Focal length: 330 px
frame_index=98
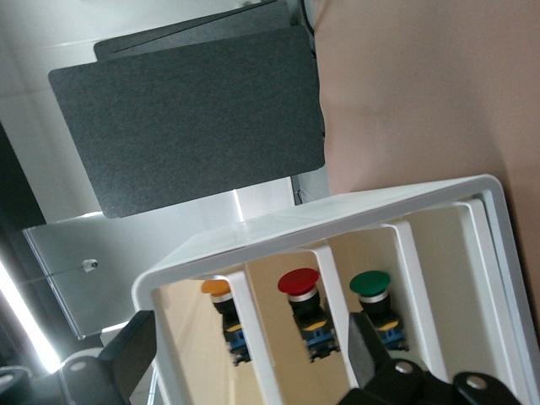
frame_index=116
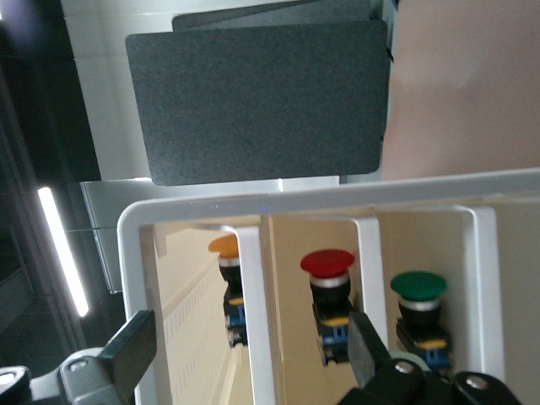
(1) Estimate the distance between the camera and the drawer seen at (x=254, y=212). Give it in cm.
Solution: Approximately 17.8 cm
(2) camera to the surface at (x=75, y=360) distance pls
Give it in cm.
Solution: Approximately 10.4 cm
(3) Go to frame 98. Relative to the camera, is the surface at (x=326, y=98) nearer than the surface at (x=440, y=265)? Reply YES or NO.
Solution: NO
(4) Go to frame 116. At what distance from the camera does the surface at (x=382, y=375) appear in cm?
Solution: Approximately 10.0 cm
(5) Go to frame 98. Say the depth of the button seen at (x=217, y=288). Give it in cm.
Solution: Approximately 27.9 cm
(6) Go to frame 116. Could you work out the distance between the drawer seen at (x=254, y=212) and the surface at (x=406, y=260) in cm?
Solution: Approximately 15.1 cm
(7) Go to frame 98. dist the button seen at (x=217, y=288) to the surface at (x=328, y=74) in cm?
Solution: Approximately 43.2 cm
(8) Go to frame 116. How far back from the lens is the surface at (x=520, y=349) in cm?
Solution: Approximately 23.3 cm
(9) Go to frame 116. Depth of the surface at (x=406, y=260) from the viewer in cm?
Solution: Approximately 26.3 cm
